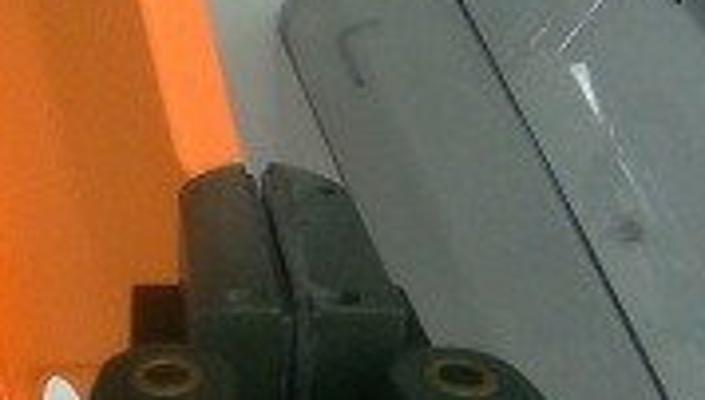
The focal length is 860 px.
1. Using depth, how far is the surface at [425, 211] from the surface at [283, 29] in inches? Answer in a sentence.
The distance from the surface at [425, 211] to the surface at [283, 29] is 3.6 inches.
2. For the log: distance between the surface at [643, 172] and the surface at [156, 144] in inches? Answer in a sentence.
A string stretched from the surface at [643, 172] to the surface at [156, 144] would measure 8.6 inches.
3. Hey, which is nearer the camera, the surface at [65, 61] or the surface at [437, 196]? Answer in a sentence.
Comparing the surface at [65, 61] with the surface at [437, 196], the nearer to the camera is the surface at [65, 61].
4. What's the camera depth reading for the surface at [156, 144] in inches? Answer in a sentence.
Looking through the camera, the surface at [156, 144] is about 4.8 inches away.
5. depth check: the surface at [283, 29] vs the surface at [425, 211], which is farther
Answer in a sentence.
As for the surface at [283, 29] and the surface at [425, 211], the farther away is the surface at [283, 29].
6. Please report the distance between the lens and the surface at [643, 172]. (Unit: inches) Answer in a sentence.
The distance between the camera and the surface at [643, 172] comes out to 12.0 inches.
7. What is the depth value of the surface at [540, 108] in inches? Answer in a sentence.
In this image, the depth of the surface at [540, 108] is roughly 11.9 inches.
